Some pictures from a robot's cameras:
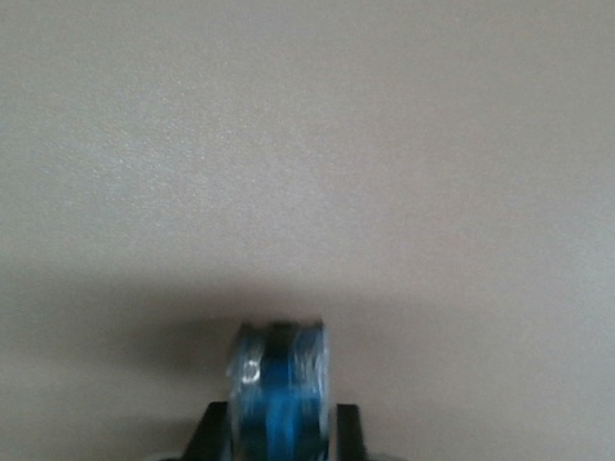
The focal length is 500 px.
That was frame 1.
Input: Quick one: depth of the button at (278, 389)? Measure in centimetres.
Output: 13.2 cm
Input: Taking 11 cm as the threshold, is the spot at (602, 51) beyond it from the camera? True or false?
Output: true
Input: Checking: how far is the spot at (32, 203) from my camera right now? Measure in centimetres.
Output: 17.1 cm
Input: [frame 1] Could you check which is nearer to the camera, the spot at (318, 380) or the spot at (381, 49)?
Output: the spot at (318, 380)
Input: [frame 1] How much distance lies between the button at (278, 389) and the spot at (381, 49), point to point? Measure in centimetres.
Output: 13.0 cm
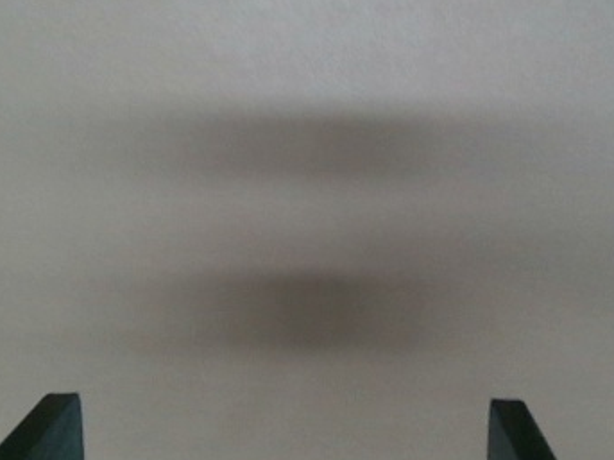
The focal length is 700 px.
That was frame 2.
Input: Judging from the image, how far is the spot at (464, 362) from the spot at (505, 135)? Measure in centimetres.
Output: 10.8 cm
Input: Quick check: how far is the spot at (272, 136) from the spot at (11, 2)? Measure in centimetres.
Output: 12.9 cm
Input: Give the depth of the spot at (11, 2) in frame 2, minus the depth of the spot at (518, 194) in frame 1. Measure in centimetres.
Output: 10.3 cm
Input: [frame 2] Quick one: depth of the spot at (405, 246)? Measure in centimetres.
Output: 31.7 cm
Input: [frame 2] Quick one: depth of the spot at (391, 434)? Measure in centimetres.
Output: 33.9 cm
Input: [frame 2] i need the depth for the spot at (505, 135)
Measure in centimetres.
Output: 30.2 cm
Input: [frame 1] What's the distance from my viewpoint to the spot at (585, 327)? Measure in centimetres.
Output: 20.2 cm
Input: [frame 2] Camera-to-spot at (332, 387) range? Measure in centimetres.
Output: 33.5 cm
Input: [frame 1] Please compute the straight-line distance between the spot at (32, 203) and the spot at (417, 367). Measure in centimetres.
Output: 15.1 cm
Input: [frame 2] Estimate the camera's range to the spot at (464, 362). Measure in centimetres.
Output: 32.8 cm
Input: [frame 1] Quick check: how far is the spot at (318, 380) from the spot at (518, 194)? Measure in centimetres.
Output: 11.5 cm
